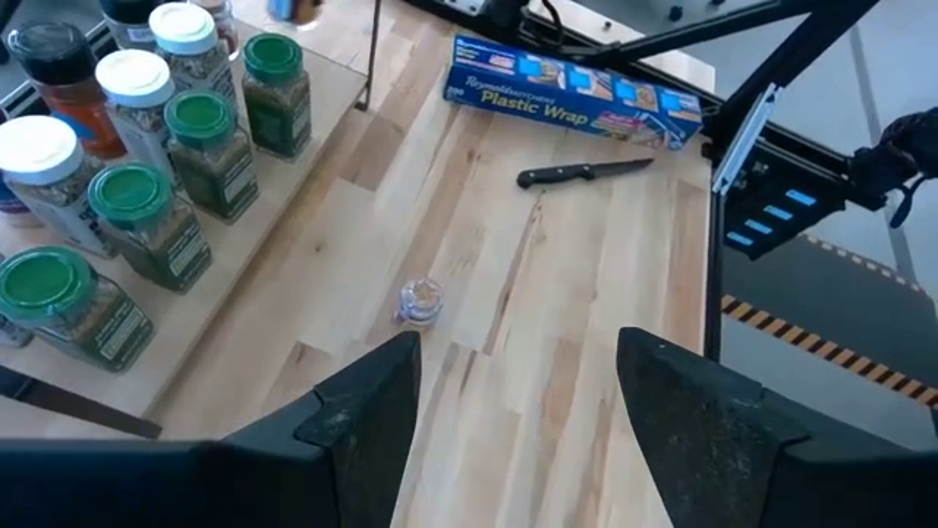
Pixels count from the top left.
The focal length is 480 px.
* **the white-capped jar at (47, 167) left-right relation to gripper:** left
* **fingertip-to-green-capped jar at (151, 225) distance:** 11.3 inches
* **the white-capped jar at (47, 167) distance along gripper axis:** 7.5 inches
